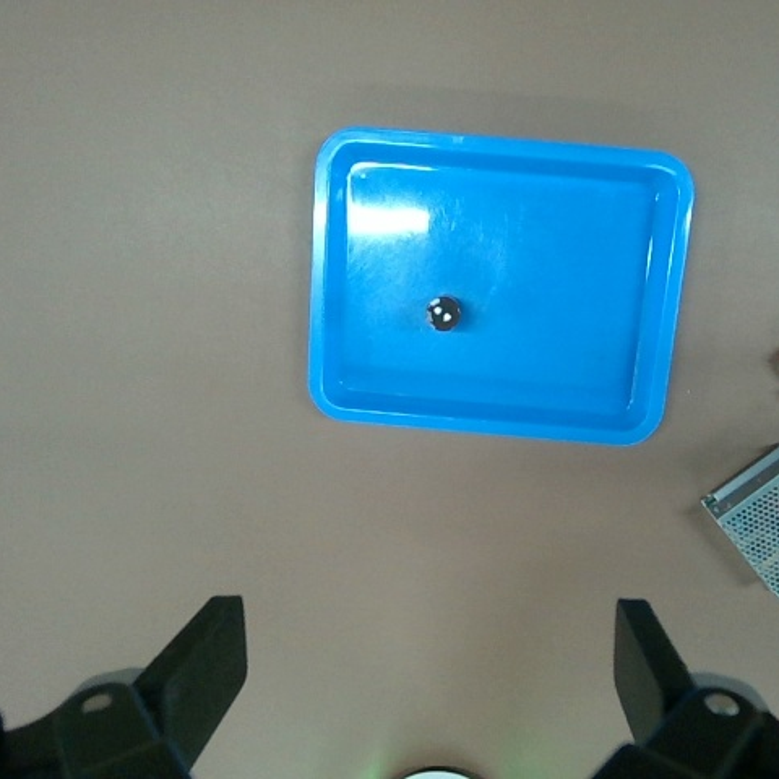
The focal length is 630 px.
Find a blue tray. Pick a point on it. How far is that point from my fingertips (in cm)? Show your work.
Where the fingertips would meet: at (429, 634), depth ≈ 16.4 cm
Blue tray: at (555, 242), depth ≈ 58.8 cm
Forward = object depth - fingertip depth = 58.8 - 16.4 = 42.4 cm
Right of the fingertips ≈ 9.1 cm
Down from the fingertips ≈ -20.6 cm
Total distance = sqrt(forward^2 + right^2 + down^2) = sqrt(42.4^2 + 9.1^2 + (-20.6)^2) = 48.0 cm
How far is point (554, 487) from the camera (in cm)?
63.6
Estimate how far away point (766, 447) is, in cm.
62.3
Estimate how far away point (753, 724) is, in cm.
10.0
